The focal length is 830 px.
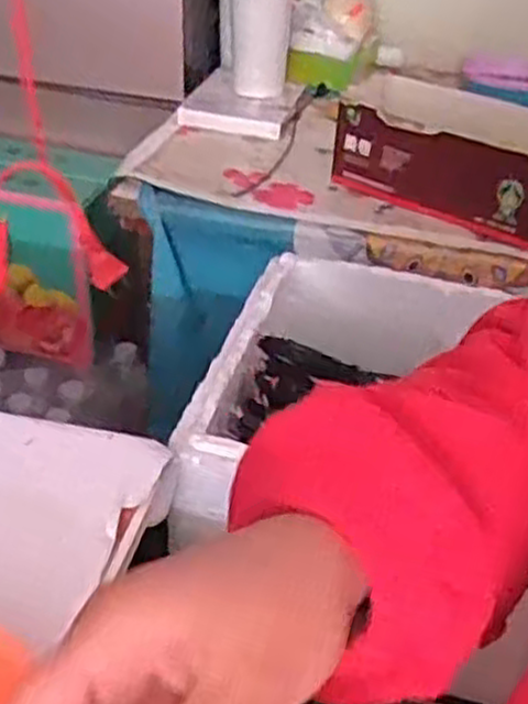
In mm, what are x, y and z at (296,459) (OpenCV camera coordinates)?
(12, 38, 291)

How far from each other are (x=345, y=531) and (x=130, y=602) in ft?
0.243

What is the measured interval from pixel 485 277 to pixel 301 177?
243mm

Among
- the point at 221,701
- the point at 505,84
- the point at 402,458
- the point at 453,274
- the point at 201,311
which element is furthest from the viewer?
the point at 505,84

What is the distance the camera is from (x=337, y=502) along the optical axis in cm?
27.3

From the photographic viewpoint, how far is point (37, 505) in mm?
558

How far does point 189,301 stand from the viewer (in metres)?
0.960

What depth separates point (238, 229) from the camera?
89.3 cm

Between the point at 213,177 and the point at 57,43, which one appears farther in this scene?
the point at 57,43

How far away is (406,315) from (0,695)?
58.2 centimetres

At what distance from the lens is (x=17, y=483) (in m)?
0.568

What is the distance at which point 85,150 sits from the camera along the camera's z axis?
3.888 feet

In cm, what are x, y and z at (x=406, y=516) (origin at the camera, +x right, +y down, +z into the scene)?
(4.7, 5.4, 26.9)

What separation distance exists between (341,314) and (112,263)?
1.053ft

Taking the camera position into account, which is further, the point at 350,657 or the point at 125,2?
the point at 125,2

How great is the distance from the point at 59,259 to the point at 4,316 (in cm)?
14.9

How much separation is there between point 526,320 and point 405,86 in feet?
2.089

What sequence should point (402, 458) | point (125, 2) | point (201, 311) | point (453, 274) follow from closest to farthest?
point (402, 458)
point (453, 274)
point (201, 311)
point (125, 2)

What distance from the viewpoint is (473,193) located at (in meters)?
0.869

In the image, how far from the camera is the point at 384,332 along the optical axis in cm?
90.1

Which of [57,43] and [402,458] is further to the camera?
[57,43]

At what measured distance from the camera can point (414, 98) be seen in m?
0.967

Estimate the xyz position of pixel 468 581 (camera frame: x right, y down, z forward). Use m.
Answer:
(0.069, 0.078, 0.273)
